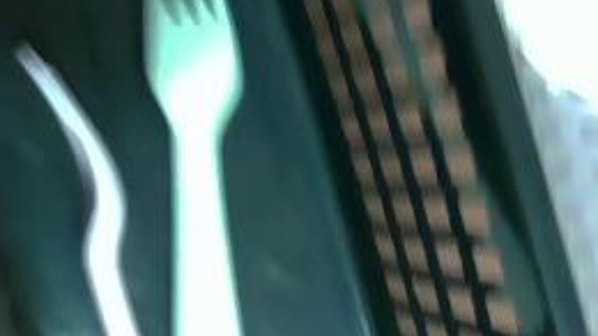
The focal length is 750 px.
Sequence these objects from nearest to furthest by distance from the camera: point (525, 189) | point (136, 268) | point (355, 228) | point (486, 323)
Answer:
point (525, 189)
point (486, 323)
point (136, 268)
point (355, 228)

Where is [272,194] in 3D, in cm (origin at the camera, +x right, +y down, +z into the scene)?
(-0.9, 0.8, 23.7)

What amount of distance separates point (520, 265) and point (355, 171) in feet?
0.22

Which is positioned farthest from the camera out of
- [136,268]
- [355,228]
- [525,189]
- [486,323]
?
[355,228]

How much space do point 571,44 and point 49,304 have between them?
0.642ft

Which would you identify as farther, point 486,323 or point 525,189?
point 486,323

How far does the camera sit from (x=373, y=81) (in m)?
0.21

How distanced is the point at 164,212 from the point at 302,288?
50mm

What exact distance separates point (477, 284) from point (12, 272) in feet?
0.42

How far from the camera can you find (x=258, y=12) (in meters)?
0.23

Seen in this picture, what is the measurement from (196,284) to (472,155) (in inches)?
3.63

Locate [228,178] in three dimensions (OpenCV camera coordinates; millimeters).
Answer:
(-22, 3, 232)

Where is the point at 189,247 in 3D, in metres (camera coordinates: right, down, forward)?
(-0.034, 0.024, 0.226)

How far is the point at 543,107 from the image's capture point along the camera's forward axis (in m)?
0.27

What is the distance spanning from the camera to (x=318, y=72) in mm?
234

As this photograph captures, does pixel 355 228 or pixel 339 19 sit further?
pixel 355 228

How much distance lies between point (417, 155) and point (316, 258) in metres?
0.06

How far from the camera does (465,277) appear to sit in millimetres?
198

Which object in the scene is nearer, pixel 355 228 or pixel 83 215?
pixel 83 215

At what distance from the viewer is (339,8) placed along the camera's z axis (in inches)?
8.37

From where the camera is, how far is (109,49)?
219 mm

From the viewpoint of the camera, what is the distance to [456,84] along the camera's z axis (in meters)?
0.18

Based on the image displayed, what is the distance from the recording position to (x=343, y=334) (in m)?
0.24
